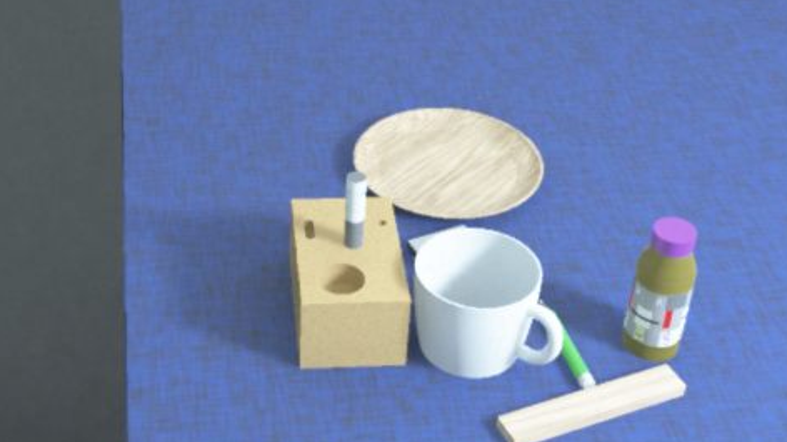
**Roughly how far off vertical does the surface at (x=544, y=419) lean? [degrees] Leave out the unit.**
89

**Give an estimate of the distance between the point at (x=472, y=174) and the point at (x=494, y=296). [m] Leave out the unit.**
0.179

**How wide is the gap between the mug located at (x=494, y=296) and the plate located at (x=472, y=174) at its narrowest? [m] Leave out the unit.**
0.096

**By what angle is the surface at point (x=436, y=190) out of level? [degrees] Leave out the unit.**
0

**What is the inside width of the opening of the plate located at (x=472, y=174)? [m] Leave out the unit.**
0.161

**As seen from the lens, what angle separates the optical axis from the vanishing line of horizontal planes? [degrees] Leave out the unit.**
38

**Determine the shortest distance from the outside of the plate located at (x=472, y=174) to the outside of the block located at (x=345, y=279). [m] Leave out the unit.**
0.054

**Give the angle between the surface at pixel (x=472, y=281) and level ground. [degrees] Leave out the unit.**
82

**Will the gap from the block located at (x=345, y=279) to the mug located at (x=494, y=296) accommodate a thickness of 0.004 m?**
Yes.

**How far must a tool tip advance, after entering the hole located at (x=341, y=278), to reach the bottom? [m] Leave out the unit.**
0.019

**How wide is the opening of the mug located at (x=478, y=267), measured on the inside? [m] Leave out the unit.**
0.089

